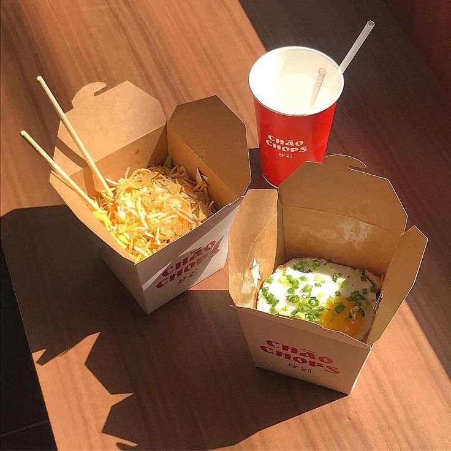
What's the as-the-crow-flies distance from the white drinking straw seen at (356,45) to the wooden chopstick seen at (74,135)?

approximately 24.1 cm

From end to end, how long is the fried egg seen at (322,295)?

approximately 9.1 cm

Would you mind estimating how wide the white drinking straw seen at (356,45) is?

approximately 0.6 cm

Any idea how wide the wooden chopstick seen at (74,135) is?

approximately 0.4 cm

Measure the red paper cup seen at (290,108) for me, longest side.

approximately 12.0 cm

